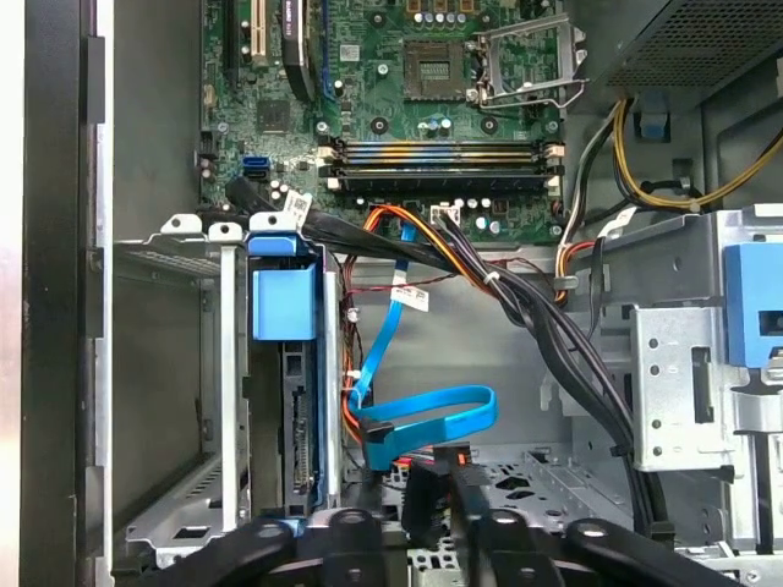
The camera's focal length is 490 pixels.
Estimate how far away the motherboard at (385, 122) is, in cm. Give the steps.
True span ≈ 24.1 cm
Edge pixels: (203, 122), (559, 122)
Apparent span = 559 − 203 = 356 px
Depth = focal length × true span ÷ apparent span = 490 × 24.1 ÷ 356 = 33.2 cm
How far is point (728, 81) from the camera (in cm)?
30.0
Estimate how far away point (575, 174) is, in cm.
33.8
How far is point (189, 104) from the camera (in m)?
0.30
